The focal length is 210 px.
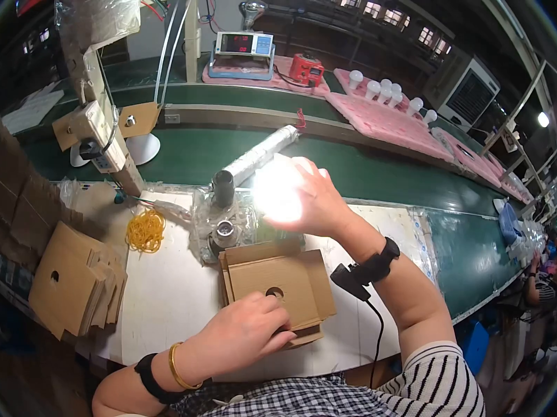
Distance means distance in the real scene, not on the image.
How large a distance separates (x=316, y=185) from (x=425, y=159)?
0.677 meters

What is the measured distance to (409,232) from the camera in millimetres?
544

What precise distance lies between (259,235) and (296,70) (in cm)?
71.4

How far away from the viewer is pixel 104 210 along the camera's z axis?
390 millimetres

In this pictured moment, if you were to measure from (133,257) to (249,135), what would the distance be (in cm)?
45.5

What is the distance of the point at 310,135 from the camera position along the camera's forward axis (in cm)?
63.3

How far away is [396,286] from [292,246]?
0.171m

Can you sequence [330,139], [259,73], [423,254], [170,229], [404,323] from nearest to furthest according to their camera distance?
[404,323]
[170,229]
[423,254]
[330,139]
[259,73]

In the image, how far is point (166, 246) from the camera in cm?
38.8

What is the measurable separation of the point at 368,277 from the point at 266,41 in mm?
820

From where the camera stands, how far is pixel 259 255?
31.4 cm

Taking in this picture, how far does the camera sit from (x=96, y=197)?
39.4 centimetres

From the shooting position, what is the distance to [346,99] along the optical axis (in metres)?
0.731

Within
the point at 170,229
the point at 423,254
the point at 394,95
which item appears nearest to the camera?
the point at 170,229

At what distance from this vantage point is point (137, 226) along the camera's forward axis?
380 mm

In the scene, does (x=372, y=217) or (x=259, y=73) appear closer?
(x=372, y=217)

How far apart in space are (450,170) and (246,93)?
3.255 ft

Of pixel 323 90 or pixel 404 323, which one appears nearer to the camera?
pixel 404 323

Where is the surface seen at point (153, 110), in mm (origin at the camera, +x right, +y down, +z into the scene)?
(-324, -257, 444)

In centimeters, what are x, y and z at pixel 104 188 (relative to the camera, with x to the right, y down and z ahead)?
(-44.2, -5.1, 40.9)

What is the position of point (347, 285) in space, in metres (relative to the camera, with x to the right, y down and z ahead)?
(0.107, 0.117, 0.301)

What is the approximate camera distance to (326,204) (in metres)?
0.296

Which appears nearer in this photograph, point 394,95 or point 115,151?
point 115,151
